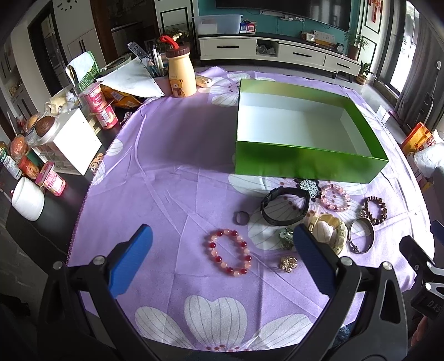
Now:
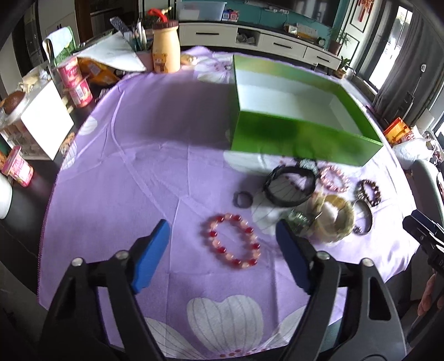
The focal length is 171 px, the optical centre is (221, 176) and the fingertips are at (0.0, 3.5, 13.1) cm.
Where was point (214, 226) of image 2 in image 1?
[214, 239]
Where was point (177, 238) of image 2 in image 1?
[183, 247]
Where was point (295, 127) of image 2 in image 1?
[295, 151]
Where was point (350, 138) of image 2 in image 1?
[353, 157]
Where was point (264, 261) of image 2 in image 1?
[254, 271]
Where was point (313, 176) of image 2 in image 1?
[309, 197]
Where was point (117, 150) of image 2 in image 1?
[139, 171]
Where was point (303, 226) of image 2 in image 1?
[292, 243]
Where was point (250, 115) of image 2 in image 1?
[247, 143]
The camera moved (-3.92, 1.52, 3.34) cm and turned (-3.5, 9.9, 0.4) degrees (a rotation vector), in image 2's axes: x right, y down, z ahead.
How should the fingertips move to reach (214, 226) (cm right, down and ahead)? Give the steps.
Match in image 1: (214, 239)
Lens distortion: small
With the camera's turn undone = (214, 239) rotated by (3.5, -9.9, -0.4) degrees = (185, 229)
Parallax in x = 185 - 214 = -29 px
Pixels from centre = 185 - 221 = -36 px
Depth = (focal length * move right - pixels from centre * move ahead) / parallax = (171 * (-3.92) - (-36) * 3.34) / (-29) = (-670.32 - (-120.24)) / (-29) = -550.08 / (-29) = 19.0 cm
Right of the camera: about -0.9 cm
Down from the camera: about 5.8 cm
Offset = (right, down, depth) - fingertips = (-0.9, 5.8, 19.0) - (0.0, 3.5, 13.1) = (-0.9, 2.3, 5.9) cm
Between the fingers? no
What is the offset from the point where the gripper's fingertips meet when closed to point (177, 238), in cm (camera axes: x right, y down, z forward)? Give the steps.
Match in image 1: (183, 247)
Lens distortion: small
With the camera's turn undone = (183, 247) rotated by (3.5, -9.9, -0.4) degrees = (152, 239)
Parallax in x = 152 - 177 = -25 px
Pixels from centre = 152 - 221 = -69 px
Depth = (focal length * move right - pixels from centre * move ahead) / parallax = (171 * (-3.92) - (-69) * 3.34) / (-25) = (-670.32 - (-230.46)) / (-25) = -439.86 / (-25) = 17.6 cm
Right of the camera: about -4.9 cm
Down from the camera: about 7.0 cm
Offset = (right, down, depth) - fingertips = (-4.9, 7.0, 17.6) - (0.0, 3.5, 13.1) = (-4.9, 3.5, 4.5) cm
Between the fingers? no
